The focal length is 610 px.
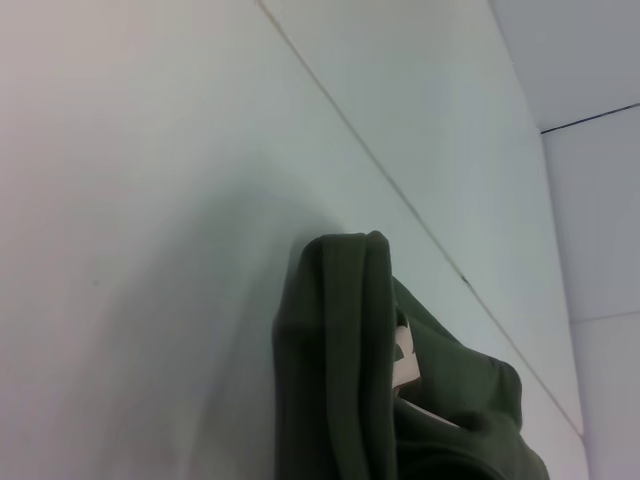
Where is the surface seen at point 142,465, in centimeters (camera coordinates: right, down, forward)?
(-5.0, 6.5, 18.0)

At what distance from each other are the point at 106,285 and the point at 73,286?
1.1 centimetres

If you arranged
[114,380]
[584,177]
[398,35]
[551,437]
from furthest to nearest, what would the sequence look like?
[584,177] → [551,437] → [398,35] → [114,380]

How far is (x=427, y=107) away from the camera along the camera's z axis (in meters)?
0.528

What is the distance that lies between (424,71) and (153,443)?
0.441 metres

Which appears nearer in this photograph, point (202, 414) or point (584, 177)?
point (202, 414)

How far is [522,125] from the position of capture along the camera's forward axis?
968 millimetres

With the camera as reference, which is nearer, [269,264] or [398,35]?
[269,264]

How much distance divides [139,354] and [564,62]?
99.5 cm

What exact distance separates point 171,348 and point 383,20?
0.358 m

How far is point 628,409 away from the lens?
0.843 meters

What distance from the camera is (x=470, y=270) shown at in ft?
1.742

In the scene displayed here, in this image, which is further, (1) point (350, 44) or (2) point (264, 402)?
(1) point (350, 44)

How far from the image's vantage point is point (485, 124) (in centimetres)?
72.4

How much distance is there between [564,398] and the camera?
772 mm

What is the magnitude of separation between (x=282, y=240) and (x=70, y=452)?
0.137m

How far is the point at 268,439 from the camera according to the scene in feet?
0.770

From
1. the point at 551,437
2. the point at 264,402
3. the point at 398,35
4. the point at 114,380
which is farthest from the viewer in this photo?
the point at 551,437

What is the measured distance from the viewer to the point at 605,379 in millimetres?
878

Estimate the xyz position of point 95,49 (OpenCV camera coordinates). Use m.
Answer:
(-0.072, -0.064, 0.202)

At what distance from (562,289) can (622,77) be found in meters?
0.375

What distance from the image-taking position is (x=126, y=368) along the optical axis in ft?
0.602

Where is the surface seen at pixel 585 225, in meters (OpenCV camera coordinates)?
(0.446, -0.030, 1.008)
